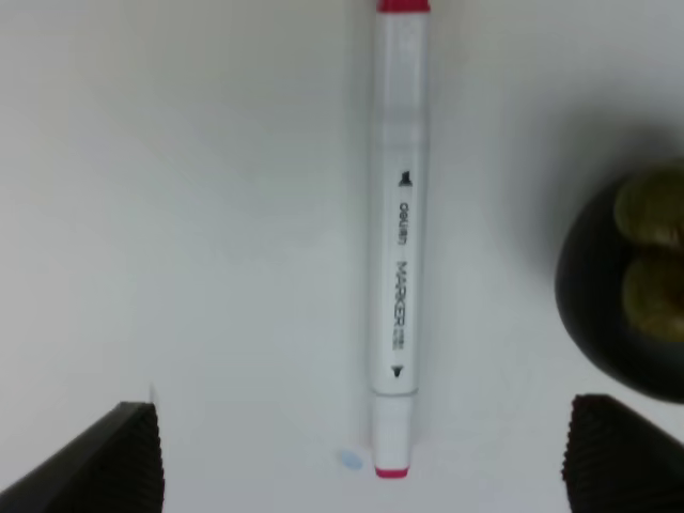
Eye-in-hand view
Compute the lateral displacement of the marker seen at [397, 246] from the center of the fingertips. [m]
I'd say 0.011 metres to the right.

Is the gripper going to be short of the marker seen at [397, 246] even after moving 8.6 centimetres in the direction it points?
no

